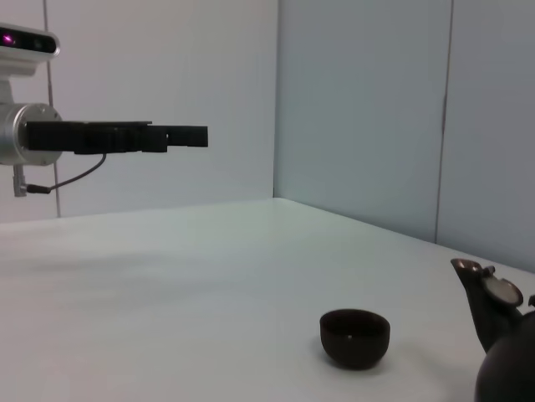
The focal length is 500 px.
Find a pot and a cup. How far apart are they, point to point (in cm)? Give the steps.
Pot: pixel (501, 335), depth: about 29.4 cm
Cup: pixel (354, 337), depth: about 35.6 cm
Gap in the image plane: about 7.7 cm
Depth gap = 35.6 - 29.4 = 6.2 cm
Straight-line distance = sqrt(gap in the image plane^2 + depth gap^2) = sqrt(7.7^2 + 6.2^2) = 9.9 cm
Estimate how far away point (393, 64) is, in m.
0.74
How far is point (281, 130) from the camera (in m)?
0.98
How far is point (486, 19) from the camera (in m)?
0.61
